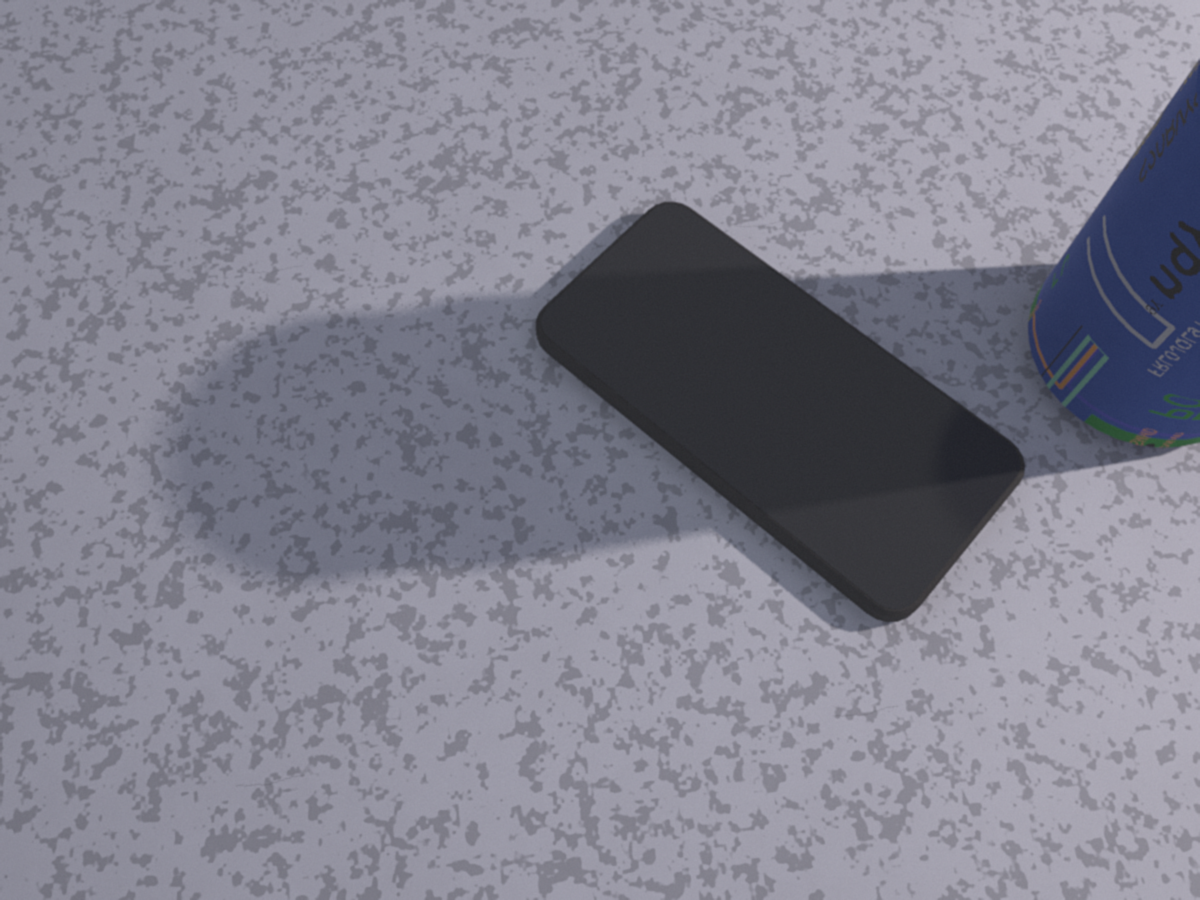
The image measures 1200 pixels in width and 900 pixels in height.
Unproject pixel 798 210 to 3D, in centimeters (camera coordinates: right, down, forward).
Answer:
(6.8, -8.2, 37.1)

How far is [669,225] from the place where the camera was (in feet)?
1.177

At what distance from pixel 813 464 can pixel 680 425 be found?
0.041m

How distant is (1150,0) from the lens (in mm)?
411

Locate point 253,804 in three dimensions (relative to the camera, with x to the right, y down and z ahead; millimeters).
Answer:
(-93, 96, 292)

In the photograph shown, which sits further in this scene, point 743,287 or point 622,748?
point 743,287

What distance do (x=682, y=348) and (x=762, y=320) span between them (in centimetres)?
2.8

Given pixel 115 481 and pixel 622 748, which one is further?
pixel 115 481

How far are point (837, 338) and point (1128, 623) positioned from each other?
0.119 m

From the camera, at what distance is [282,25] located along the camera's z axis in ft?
1.326

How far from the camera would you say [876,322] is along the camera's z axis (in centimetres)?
35.4

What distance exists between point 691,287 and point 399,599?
0.134 metres

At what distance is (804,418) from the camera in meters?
0.330

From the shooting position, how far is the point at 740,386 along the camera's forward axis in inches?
13.18

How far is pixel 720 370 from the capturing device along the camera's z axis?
1.105 feet

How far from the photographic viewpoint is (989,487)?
0.321 metres

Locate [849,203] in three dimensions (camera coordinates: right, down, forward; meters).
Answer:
(0.086, -0.085, 0.373)

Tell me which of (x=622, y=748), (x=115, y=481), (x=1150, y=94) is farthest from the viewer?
(x=1150, y=94)

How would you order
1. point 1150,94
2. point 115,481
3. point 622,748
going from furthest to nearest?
point 1150,94 → point 115,481 → point 622,748

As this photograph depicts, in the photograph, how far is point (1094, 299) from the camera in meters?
0.301

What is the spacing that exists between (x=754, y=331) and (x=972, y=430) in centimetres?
7.3

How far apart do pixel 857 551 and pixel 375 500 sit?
0.471 feet
